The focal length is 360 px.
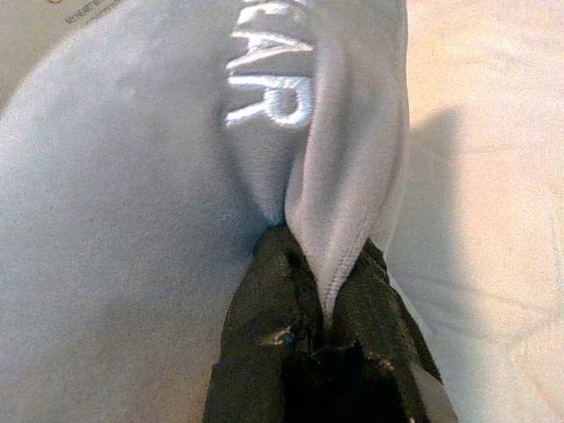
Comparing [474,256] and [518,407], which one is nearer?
[518,407]

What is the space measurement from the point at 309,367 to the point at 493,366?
163 mm

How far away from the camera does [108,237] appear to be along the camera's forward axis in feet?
0.284

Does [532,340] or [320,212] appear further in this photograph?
[532,340]

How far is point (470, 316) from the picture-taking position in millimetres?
197

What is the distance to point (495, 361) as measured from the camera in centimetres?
17.9

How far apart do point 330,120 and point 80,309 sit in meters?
0.069

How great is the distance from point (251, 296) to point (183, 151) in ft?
0.146

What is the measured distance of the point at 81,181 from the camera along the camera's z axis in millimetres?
94

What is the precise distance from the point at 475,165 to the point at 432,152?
3.7 centimetres

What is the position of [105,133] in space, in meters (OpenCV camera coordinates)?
(-0.049, -0.021, 0.100)

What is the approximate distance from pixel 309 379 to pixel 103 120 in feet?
0.288

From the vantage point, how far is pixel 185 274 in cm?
8.6

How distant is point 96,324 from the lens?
79 millimetres

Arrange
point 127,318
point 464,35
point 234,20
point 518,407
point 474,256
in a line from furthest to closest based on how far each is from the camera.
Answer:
point 464,35 → point 474,256 → point 518,407 → point 234,20 → point 127,318

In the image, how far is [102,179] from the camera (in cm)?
9.3

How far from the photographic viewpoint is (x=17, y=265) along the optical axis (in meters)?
0.084

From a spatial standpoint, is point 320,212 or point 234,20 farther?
point 234,20

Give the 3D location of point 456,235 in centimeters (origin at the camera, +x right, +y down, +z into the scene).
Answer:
(11.4, 1.6, 23.3)

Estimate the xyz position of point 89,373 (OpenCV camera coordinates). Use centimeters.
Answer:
(-4.1, 3.5, 7.7)

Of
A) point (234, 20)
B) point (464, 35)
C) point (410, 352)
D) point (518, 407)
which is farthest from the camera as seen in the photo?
point (464, 35)

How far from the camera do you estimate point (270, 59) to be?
96mm
